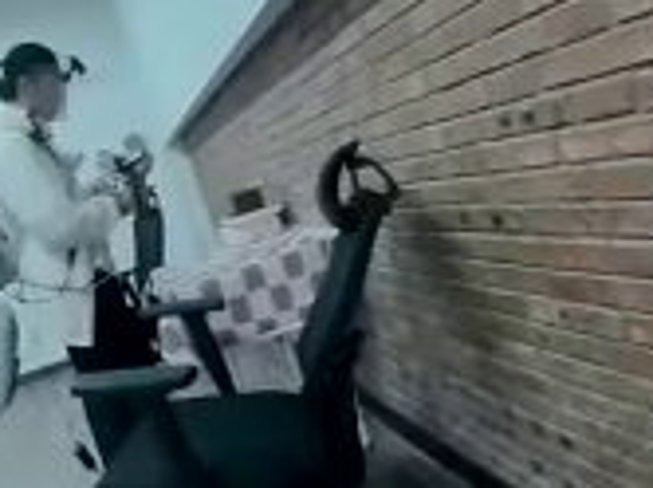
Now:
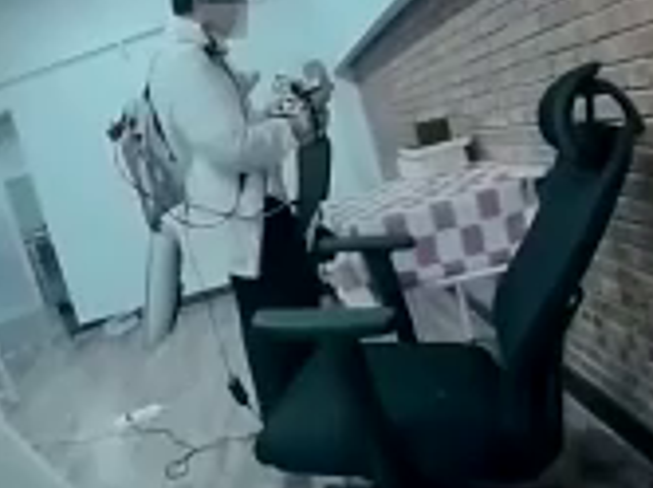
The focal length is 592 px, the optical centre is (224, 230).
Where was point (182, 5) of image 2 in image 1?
[8, 93]
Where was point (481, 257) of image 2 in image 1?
[291, 313]
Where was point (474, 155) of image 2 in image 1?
[286, 220]
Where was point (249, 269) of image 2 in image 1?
[85, 339]
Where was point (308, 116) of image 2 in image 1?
[132, 190]
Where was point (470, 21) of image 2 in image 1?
[270, 102]
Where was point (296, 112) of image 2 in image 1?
[120, 187]
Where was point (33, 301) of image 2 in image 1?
out of view
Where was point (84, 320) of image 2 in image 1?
out of view
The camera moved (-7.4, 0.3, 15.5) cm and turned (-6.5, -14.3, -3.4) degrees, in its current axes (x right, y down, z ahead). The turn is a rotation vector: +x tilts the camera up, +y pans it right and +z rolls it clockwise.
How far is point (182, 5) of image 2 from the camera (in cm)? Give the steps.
Same point in image 1: (8, 93)
Lens distortion: too large to triangulate
Estimated depth ≈ 175.1 cm
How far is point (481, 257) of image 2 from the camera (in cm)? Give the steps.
Same point in image 1: (291, 313)
Lens distortion: too large to triangulate
Estimated depth ≈ 157.5 cm
